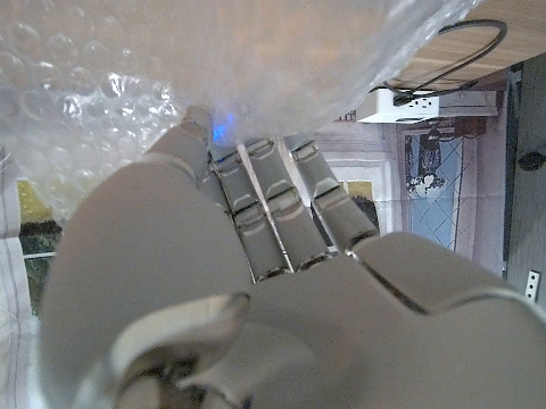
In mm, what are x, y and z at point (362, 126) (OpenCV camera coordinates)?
(190, -156, 584)

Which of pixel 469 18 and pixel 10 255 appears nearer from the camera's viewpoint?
pixel 469 18

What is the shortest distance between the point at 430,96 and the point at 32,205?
2.441 ft

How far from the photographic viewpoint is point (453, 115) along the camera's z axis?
60.8 cm

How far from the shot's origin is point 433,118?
0.617 m

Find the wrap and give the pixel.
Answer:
(114, 92)

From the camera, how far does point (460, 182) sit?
2.087 ft

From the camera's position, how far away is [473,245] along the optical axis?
65.2cm

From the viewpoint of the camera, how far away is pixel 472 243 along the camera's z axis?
65.1 cm

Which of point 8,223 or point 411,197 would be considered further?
point 411,197

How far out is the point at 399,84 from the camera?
1.566 feet

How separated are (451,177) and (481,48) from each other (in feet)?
1.027

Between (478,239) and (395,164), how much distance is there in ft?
0.848

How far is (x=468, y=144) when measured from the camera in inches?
24.86

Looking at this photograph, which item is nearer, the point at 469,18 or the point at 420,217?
the point at 469,18

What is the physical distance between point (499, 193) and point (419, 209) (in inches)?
7.17

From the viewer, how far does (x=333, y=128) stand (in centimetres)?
55.2

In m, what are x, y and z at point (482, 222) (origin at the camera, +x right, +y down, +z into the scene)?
(0.479, 0.039, 0.647)
